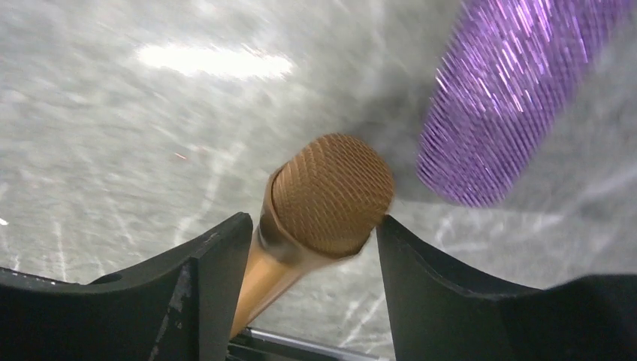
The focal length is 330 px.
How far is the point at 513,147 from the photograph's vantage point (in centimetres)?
10.1

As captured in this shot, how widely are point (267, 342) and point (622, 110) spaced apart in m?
0.280

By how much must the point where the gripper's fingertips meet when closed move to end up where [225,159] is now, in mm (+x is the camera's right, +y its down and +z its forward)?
(-46, -29, 21)

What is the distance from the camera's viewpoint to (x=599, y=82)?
115mm

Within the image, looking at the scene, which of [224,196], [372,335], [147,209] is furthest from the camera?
[372,335]

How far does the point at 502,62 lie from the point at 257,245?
0.118 metres

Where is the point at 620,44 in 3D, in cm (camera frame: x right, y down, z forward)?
(9.8, -4.4, 10.7)

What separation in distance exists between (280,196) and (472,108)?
7.5cm

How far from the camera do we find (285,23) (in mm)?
124

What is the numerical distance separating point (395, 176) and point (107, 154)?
163 millimetres

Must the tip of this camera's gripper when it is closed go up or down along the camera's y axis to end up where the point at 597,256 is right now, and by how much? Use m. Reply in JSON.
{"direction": "down", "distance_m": 0.019}

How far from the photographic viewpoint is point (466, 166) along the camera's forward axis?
111mm

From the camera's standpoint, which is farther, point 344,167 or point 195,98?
point 195,98

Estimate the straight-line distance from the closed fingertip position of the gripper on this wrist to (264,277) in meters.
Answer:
0.037

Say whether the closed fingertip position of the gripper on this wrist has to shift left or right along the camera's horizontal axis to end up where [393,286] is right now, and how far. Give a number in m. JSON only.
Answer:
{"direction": "right", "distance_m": 0.030}

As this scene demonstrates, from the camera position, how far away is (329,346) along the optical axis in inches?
10.49

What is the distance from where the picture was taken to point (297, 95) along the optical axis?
0.141 metres

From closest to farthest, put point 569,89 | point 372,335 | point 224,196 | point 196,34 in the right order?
point 569,89
point 196,34
point 224,196
point 372,335

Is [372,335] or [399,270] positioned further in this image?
[372,335]

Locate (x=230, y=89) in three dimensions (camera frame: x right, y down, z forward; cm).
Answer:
(-4.2, -4.0, 14.6)

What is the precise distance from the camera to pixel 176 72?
0.146m

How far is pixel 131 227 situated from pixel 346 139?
17.5 cm

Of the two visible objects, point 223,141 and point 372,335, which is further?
point 372,335

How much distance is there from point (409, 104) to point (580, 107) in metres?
0.062

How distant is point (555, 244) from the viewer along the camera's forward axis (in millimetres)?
160

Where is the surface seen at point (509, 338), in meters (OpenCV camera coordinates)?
(0.027, 0.023, 0.047)

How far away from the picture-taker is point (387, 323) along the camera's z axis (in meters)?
0.230
